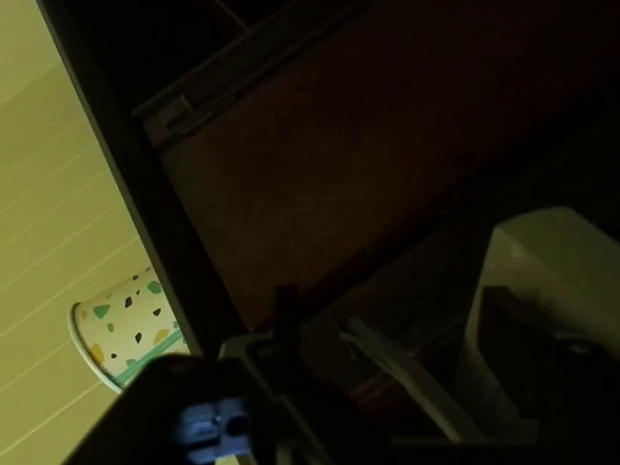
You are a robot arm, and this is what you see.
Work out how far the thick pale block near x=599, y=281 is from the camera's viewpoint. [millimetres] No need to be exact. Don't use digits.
one hundred thirty-four millimetres

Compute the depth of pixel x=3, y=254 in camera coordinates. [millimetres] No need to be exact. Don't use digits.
eight hundred twelve millimetres

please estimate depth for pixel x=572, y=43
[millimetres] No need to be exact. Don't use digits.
two hundred fifty-three millimetres

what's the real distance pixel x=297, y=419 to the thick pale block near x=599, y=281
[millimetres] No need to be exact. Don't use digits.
eighty-five millimetres

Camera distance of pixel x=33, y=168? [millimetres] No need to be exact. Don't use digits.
nine hundred thirteen millimetres

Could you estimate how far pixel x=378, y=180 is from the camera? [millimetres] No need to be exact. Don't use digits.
two hundred forty-six millimetres

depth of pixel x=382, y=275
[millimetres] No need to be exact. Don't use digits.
two hundred twenty-one millimetres

